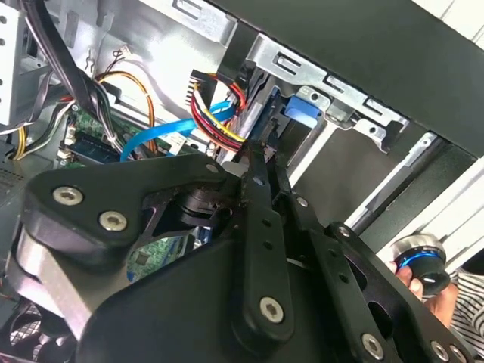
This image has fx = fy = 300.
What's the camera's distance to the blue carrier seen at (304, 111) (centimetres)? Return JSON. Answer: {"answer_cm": 14.7}
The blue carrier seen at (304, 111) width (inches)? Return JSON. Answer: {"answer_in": 0.4}
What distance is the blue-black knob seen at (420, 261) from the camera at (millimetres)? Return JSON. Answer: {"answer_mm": 374}
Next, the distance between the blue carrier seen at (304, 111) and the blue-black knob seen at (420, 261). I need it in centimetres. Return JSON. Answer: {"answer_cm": 32.9}
